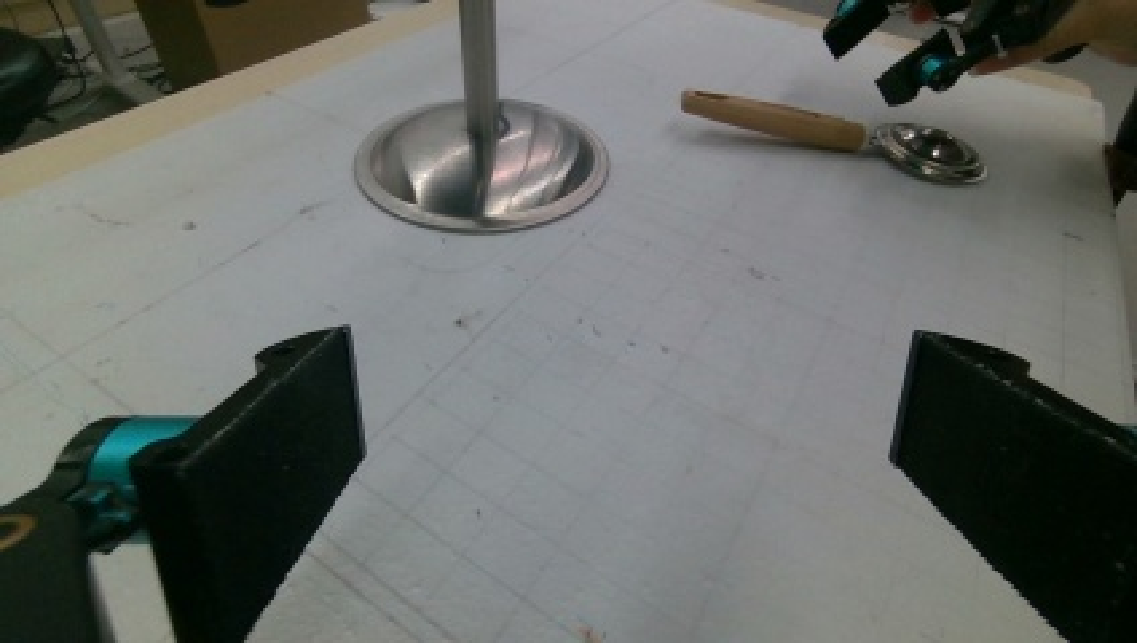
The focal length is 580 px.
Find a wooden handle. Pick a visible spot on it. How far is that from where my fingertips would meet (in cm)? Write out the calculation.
Where the fingertips would meet: pixel (618, 359), depth ~ 11.4 cm
Wooden handle: pixel (792, 124), depth ~ 37.1 cm
Forward = object depth - fingertip depth = 37.1 - 11.4 = 25.7 cm
Right of the fingertips ~ 13.3 cm
Down from the fingertips ~ -13.4 cm
Total distance = sqrt(forward**2 + right**2 + down**2) = sqrt(25.7**2 + 13.3**2 + (-13.4)**2) = 31.9 cm
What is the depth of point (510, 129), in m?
0.36
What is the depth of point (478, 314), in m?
0.26
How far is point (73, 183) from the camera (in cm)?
31.1
